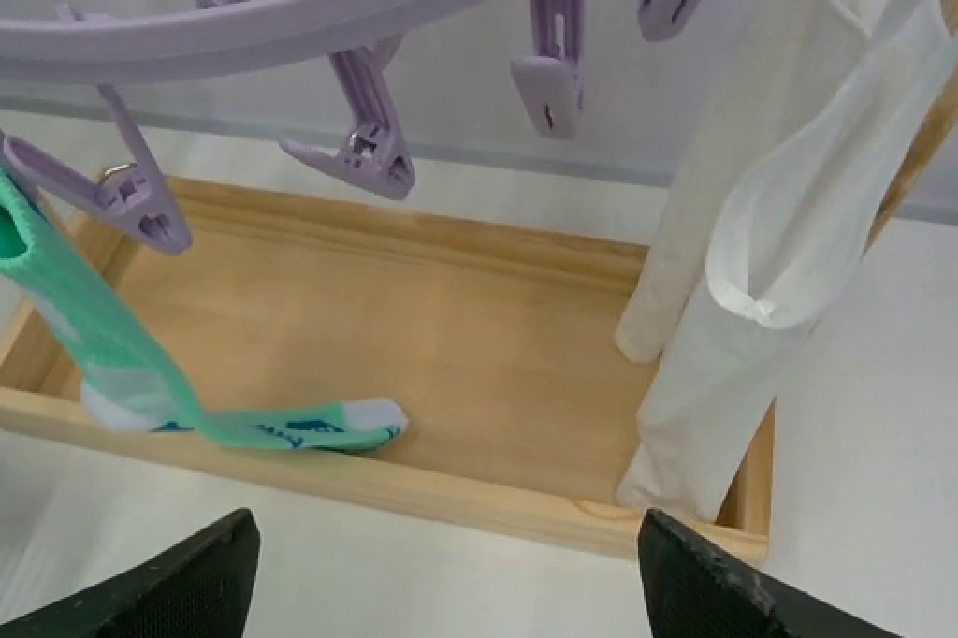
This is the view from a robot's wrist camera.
Query: Does reaching the long white cloth located at [794, 216] mean moving the hand left or right? Format: JSON
Result: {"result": "right"}
Query: Approach-axis distance from fingertips to the long white cloth located at [794, 216], please. I need it in cm. Format: JSON
Result: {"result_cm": 11.3}
